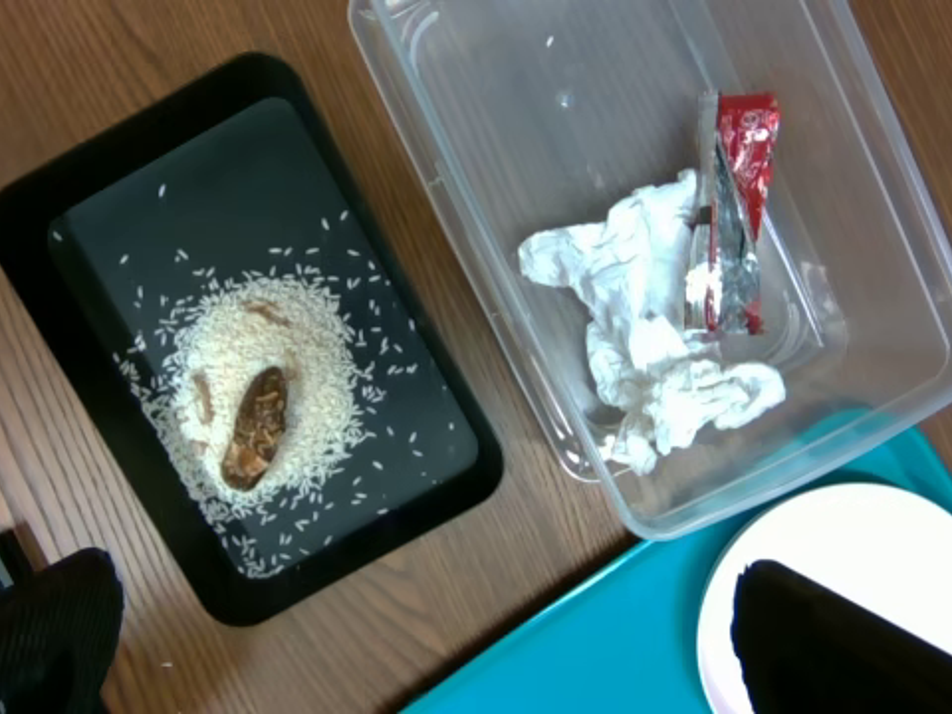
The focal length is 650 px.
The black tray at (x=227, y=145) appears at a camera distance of 14.5 inches.
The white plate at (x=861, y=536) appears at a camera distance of 15.5 inches.
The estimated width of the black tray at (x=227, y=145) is 7.5 inches.
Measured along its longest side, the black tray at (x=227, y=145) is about 11.1 inches.
